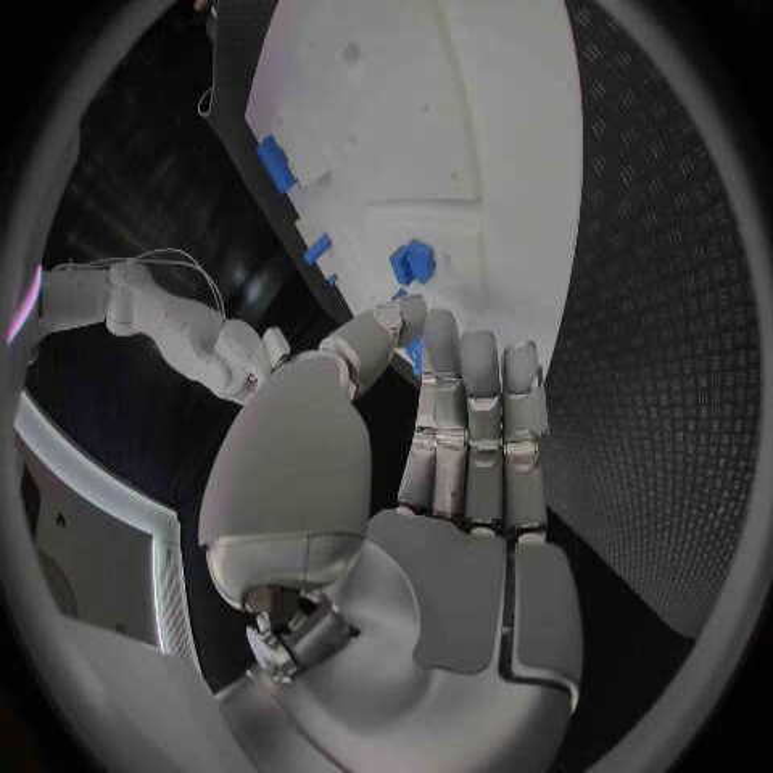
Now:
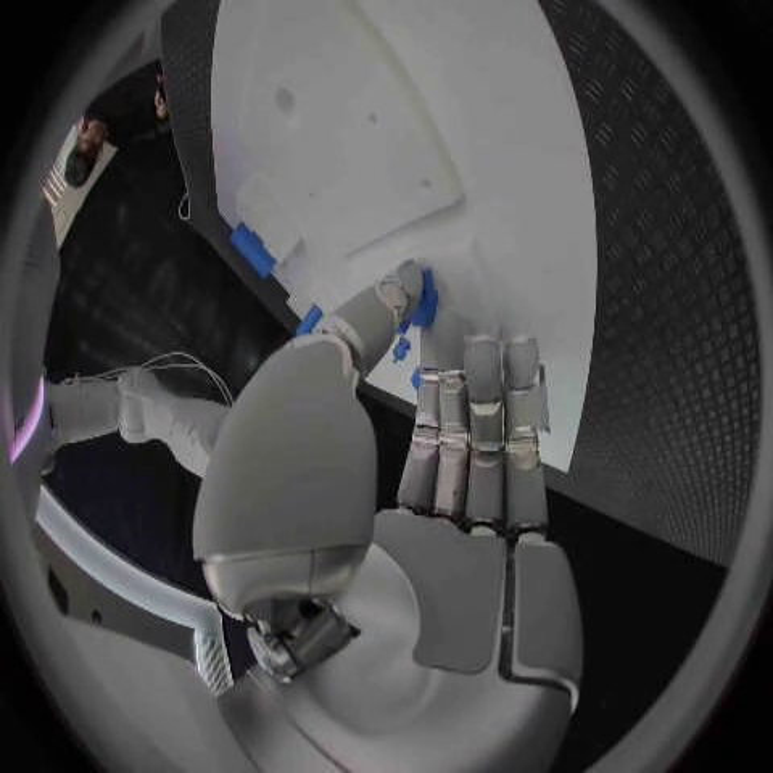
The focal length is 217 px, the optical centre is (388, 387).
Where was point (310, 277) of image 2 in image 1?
[326, 209]
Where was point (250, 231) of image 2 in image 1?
[277, 146]
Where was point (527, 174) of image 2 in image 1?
[534, 203]
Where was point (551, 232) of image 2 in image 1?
[542, 253]
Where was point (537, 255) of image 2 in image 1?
[527, 265]
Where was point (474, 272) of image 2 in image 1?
[474, 259]
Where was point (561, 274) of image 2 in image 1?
[542, 287]
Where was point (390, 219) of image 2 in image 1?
[417, 190]
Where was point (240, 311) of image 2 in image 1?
[244, 220]
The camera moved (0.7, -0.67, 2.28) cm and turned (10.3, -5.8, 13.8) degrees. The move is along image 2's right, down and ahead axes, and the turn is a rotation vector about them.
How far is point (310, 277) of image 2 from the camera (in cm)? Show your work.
In image 1: (326, 209)
Lens distortion: too large to triangulate
Depth ~ 22.1 cm
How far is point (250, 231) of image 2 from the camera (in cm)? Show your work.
In image 1: (277, 146)
Lens distortion: too large to triangulate
Depth ~ 19.2 cm
